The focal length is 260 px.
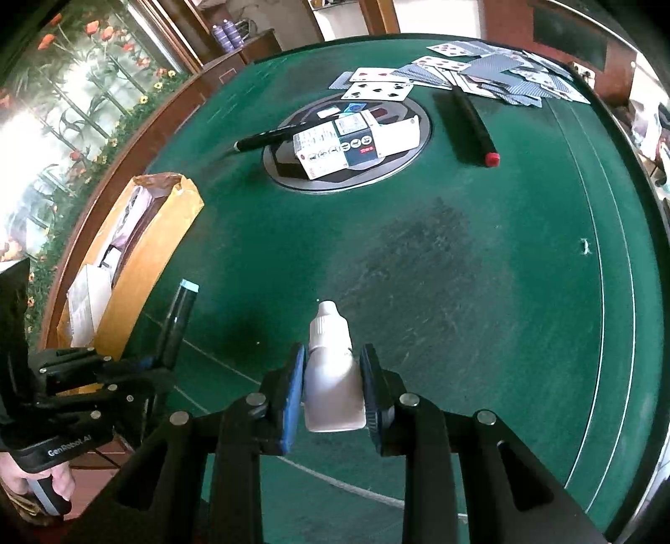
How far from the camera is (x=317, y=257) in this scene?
0.642 ft

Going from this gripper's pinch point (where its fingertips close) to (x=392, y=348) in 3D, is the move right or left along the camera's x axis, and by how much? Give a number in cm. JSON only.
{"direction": "right", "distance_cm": 3.7}

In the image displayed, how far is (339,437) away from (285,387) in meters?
0.084

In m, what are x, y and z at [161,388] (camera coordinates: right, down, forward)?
(-0.118, 0.073, 0.139)

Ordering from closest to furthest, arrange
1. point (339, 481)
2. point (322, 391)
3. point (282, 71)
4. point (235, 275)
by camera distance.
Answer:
1. point (322, 391)
2. point (339, 481)
3. point (235, 275)
4. point (282, 71)

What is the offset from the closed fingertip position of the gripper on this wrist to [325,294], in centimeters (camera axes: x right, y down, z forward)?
(-0.6, -2.8, 5.3)

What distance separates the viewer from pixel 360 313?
0.169 m

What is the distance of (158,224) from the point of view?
22.3cm

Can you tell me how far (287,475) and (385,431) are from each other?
0.119 meters

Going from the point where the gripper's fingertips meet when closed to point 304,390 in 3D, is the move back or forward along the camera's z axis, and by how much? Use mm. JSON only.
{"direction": "back", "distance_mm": 23}

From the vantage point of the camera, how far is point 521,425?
0.108 metres

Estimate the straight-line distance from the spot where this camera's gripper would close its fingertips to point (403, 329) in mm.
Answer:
52

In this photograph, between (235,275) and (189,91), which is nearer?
(235,275)

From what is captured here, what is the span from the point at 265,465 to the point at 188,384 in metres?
0.098

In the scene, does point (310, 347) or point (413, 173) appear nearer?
point (310, 347)

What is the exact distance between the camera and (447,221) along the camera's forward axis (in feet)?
0.571

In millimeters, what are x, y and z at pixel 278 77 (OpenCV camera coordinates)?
(-109, -416, 390)

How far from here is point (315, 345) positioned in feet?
0.380

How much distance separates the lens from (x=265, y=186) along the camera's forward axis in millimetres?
248

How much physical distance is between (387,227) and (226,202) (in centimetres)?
17.9

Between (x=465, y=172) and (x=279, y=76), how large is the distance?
443 millimetres

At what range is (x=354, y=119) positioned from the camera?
0.644 feet

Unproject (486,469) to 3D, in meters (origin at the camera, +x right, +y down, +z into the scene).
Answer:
(0.041, 0.049, 0.045)

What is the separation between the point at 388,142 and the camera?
19.9cm

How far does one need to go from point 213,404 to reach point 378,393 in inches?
6.14

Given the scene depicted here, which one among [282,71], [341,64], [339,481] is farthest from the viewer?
[282,71]

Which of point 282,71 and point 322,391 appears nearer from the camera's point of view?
point 322,391
